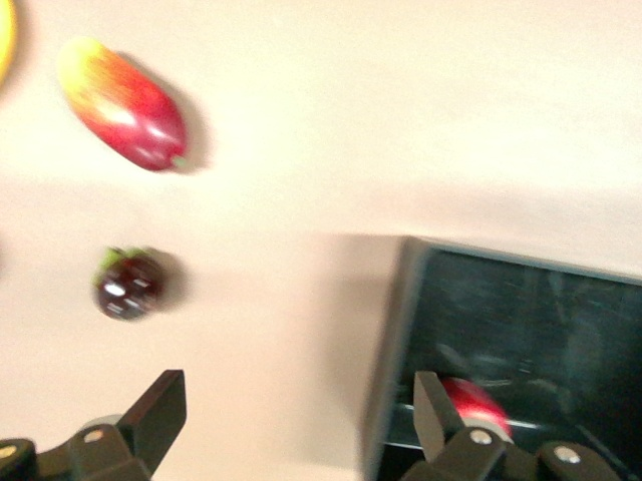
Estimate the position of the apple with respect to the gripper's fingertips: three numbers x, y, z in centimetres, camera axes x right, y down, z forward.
(14.1, 7.7, 17.2)
